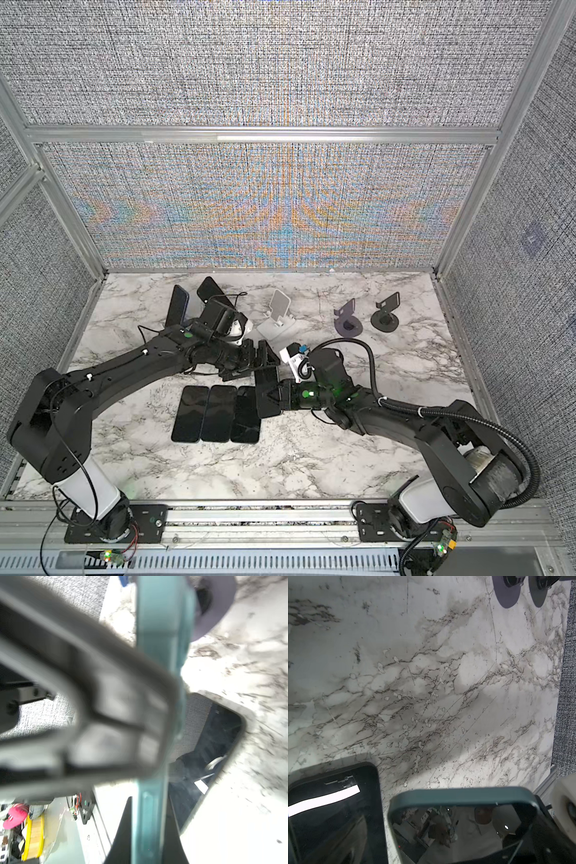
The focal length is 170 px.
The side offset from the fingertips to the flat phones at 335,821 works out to 0.104 metres left.
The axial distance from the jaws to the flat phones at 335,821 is 0.044 metres.
